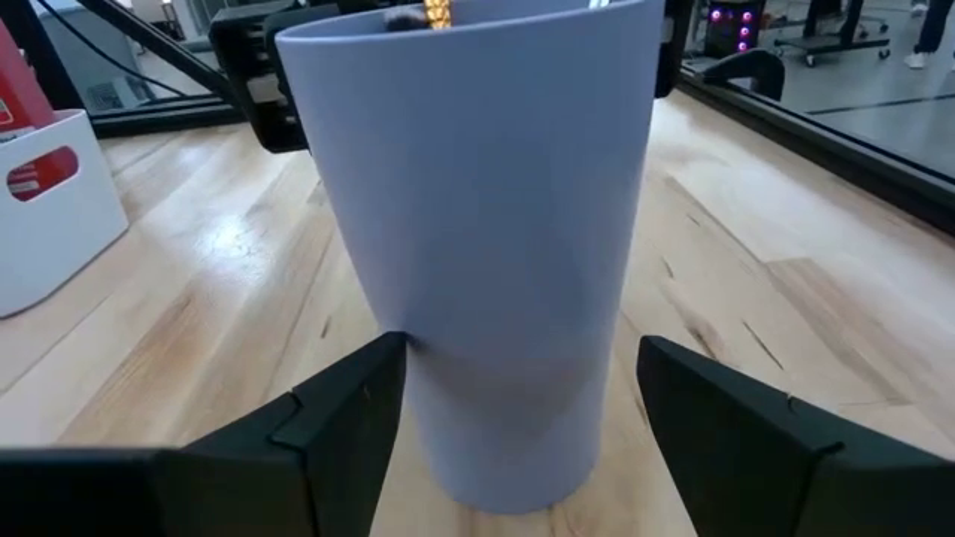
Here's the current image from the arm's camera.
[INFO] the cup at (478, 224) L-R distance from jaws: Left by 1.0 cm.
